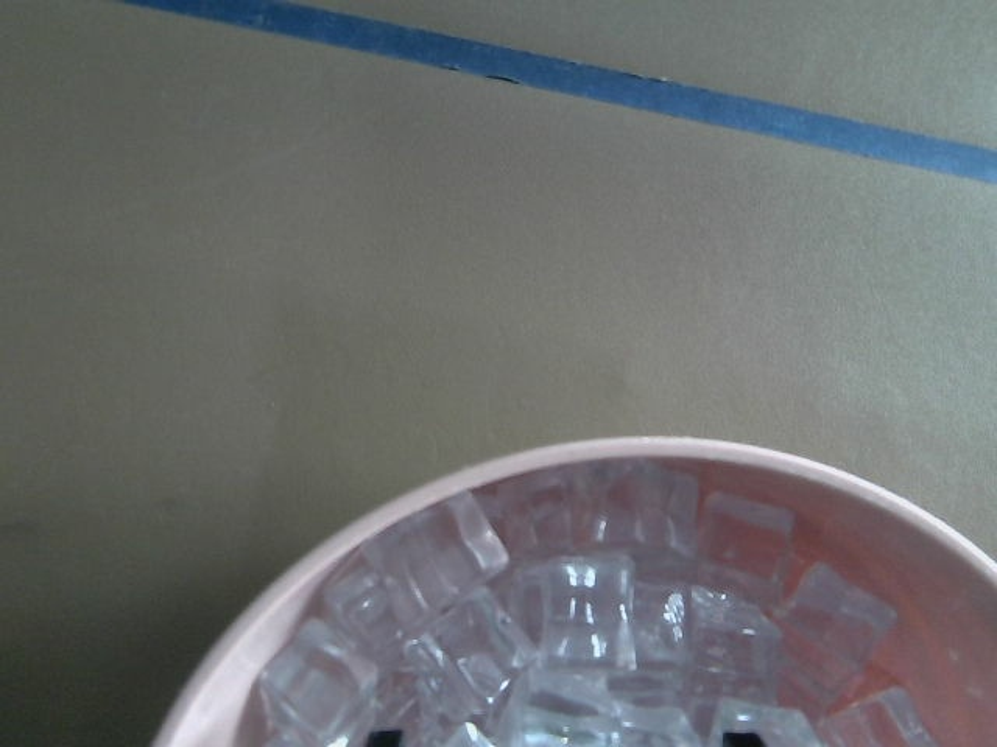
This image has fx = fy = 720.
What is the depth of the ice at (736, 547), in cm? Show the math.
Real span ≈ 2.5 cm
Edge pixels: (699, 539), (789, 560)
Span in the image = √((789 - 699)² + (560 - 539)²) = 92 px
Depth = focal length × real span / span in the image = 720 × 2.5 / 92 = 19.6 cm
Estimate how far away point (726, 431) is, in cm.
23.5
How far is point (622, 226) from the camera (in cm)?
23.0
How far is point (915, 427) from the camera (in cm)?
23.7
